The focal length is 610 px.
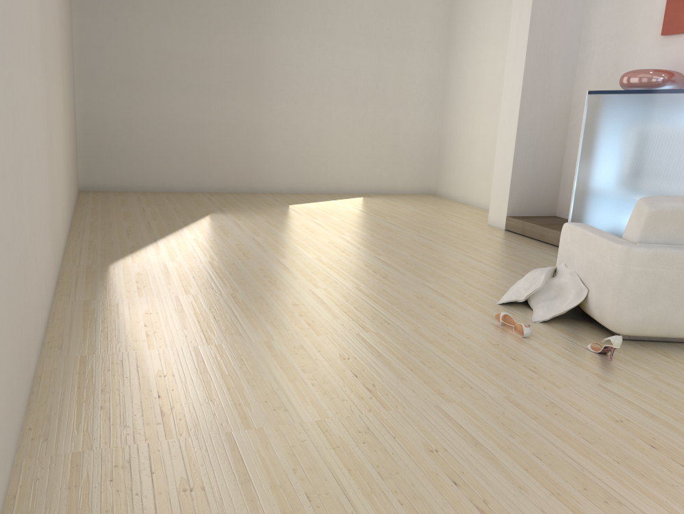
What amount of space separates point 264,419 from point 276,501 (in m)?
0.53

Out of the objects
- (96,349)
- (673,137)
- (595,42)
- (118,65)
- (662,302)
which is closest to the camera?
(96,349)

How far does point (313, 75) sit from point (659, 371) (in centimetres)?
694

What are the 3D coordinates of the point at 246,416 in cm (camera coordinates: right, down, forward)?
(-38, 64, 246)

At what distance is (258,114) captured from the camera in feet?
28.9

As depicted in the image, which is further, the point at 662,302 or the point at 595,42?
the point at 595,42

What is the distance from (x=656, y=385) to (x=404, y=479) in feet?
5.31

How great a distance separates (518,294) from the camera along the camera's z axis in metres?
4.18

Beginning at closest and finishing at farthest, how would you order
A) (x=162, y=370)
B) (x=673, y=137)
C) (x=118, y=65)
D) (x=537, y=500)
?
(x=537, y=500) → (x=162, y=370) → (x=673, y=137) → (x=118, y=65)

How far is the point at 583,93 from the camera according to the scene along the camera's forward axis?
6872 millimetres

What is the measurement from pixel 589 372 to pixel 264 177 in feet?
21.8

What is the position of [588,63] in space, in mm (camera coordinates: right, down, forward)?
(2729, -2145, 6794)

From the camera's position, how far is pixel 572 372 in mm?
3098

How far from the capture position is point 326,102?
29.9 feet

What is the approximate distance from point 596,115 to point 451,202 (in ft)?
11.9

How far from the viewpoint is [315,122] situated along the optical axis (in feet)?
30.0

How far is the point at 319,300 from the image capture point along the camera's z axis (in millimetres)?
4046

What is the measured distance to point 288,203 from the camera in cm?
820

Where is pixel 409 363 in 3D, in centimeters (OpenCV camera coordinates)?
(34, 54, 310)

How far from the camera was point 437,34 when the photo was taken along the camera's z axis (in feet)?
31.2

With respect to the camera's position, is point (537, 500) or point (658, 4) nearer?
point (537, 500)

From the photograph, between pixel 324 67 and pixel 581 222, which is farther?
pixel 324 67

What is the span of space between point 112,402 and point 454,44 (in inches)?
327
